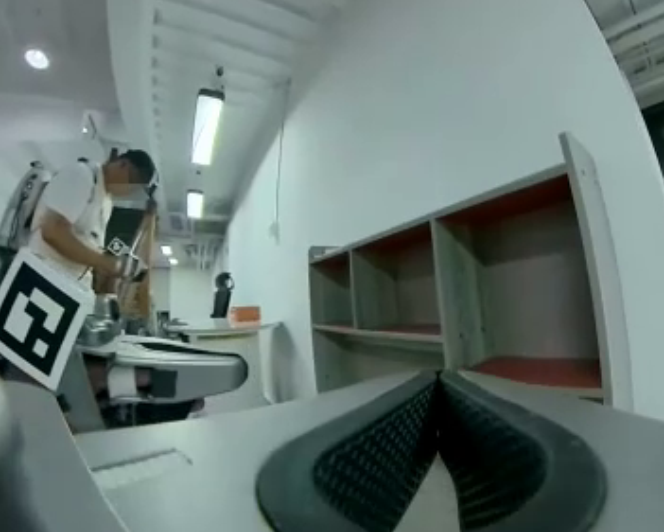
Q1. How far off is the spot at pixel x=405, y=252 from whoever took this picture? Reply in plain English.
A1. 71.9cm, roughly.

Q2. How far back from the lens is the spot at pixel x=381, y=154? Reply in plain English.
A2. The spot at pixel x=381, y=154 sits about 84.7cm away.

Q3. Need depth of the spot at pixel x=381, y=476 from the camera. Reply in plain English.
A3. Roughly 8.2cm.

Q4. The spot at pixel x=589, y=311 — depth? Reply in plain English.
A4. Close to 30.9cm.

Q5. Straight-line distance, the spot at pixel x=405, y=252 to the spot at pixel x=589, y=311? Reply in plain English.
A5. Straight line: 46.4cm.

